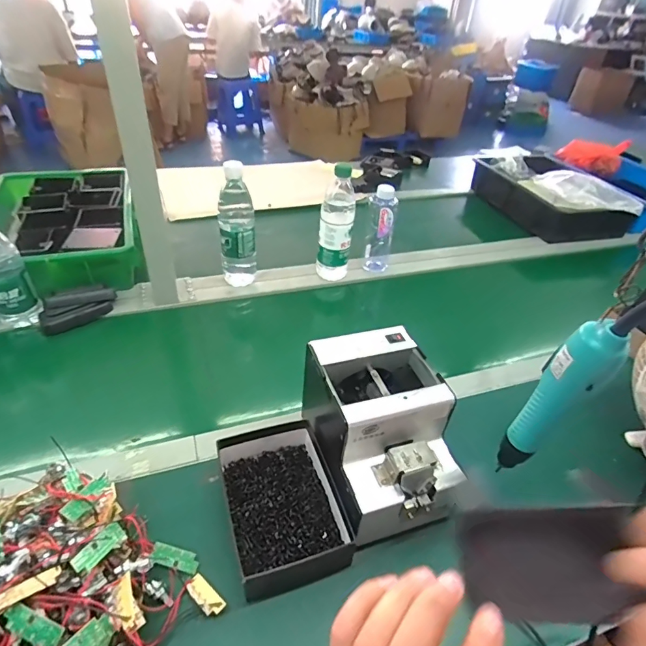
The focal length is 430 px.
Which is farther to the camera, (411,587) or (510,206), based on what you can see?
(510,206)

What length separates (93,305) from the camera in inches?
28.90

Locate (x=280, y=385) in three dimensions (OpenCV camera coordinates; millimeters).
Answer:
(-98, 144, 997)

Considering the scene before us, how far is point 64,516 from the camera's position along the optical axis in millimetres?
396

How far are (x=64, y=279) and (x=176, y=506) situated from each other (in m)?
0.468

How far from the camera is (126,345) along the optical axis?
84.6 cm

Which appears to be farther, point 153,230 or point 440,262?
point 440,262

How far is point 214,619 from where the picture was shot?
39.8 cm

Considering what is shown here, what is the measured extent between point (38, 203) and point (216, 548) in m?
0.817

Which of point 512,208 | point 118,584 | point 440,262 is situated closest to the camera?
point 118,584

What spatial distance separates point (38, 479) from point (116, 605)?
0.569ft

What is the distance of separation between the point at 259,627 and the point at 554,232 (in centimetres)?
118.3

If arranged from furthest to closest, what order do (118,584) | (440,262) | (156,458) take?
(440,262) → (156,458) → (118,584)

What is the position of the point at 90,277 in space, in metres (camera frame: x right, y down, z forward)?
(-0.412, -0.081, 0.762)

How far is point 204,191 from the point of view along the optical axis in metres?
1.141

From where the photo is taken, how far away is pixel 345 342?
1.671 feet

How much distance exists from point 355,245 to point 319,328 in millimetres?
200

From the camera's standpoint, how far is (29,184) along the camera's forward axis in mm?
977

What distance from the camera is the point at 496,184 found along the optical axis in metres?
1.251

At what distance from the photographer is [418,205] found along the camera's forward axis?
4.911 ft

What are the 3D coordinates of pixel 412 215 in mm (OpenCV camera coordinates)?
(320, -386, 1537)

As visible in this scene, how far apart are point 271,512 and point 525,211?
42.25 inches

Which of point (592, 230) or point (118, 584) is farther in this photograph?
point (592, 230)
